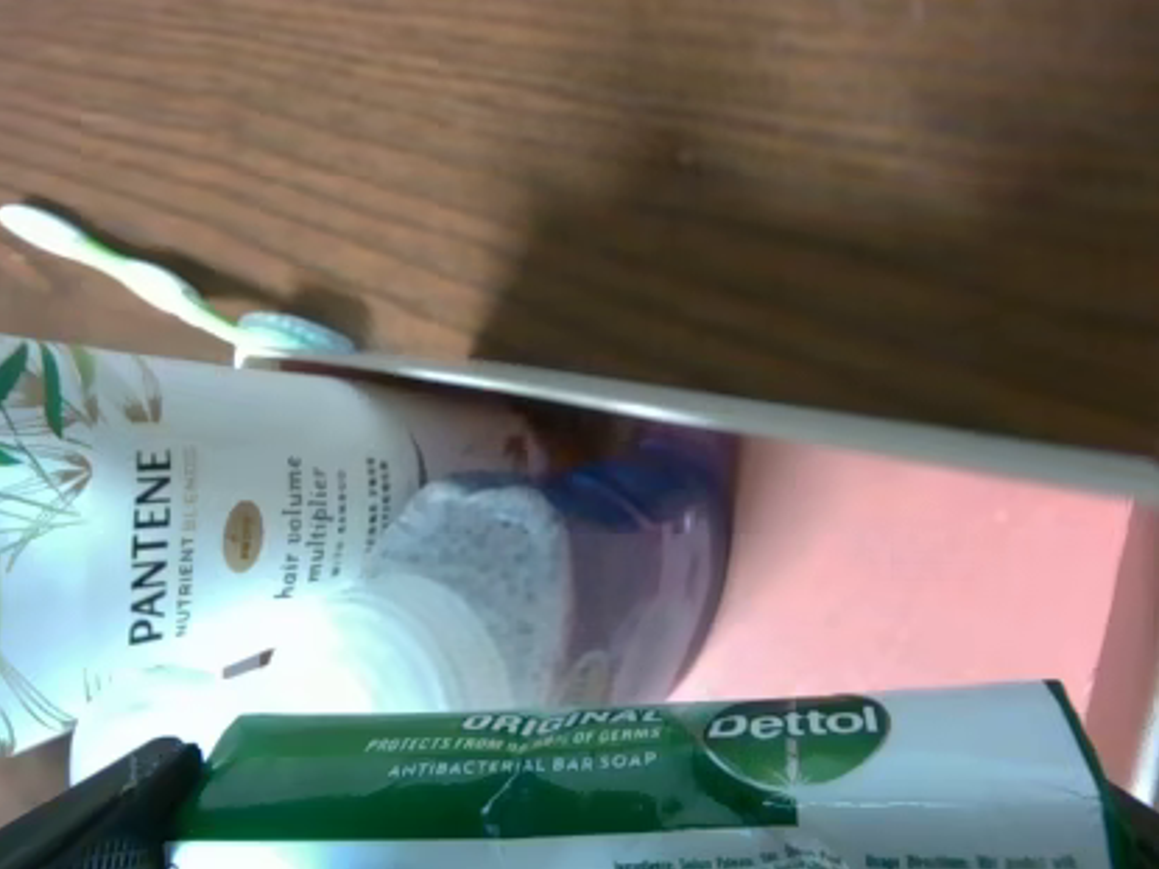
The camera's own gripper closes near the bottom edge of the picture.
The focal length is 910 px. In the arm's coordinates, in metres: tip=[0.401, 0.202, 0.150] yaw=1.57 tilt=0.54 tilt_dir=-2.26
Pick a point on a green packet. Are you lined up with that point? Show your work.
Green packet: pixel (836, 848)
Where the gripper would land: (606, 828)
Offset right in the picture: about 0.027 m
Offset up in the picture: about 0.010 m, ignoring height (the point only appears below the landing spot because of the viewpoint)
Picture right, in the arm's axes = (cos(yaw), sin(yaw)) = (cos(1.57), sin(1.57)) = (0.001, 1.000)
Picture up, in the arm's axes = (-sin(yaw), cos(yaw)) = (-1.000, 0.001)
Move = offset right * picture right + offset up * picture up = 0.027 * (0.001, 1.000) + 0.010 * (-1.000, 0.001) = (-0.010, 0.027) m
New position = tip + move = (0.401, 0.202) + (-0.010, 0.027) = (0.391, 0.229) m
Length of the move = sqrt((-0.010)^2 + 0.027^2) = 0.029 m
Lined up (within 0.02 m)? 0.029 >= 0.02, so no
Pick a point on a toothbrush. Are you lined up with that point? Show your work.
Toothbrush: pixel (272, 331)
Where the gripper would land: (606, 828)
Offset right in the picture: about -0.188 m
Offset up in the picture: about 0.069 m
Picture right, in the arm's axes = (cos(yaw), sin(yaw)) = (cos(1.57), sin(1.57)) = (0.001, 1.000)
Picture up, in the arm's axes = (-sin(yaw), cos(yaw)) = (-1.000, 0.001)
Move = offset right * picture right + offset up * picture up = -0.188 * (0.001, 1.000) + 0.069 * (-1.000, 0.001) = (-0.069, -0.188) m
New position = tip + move = (0.401, 0.202) + (-0.069, -0.188) = (0.332, 0.014) m
Length of the move = sqrt((-0.069)^2 + (-0.188)^2) = 0.200 m
Lined up (within 0.02 m)? 0.200 >= 0.02, so no
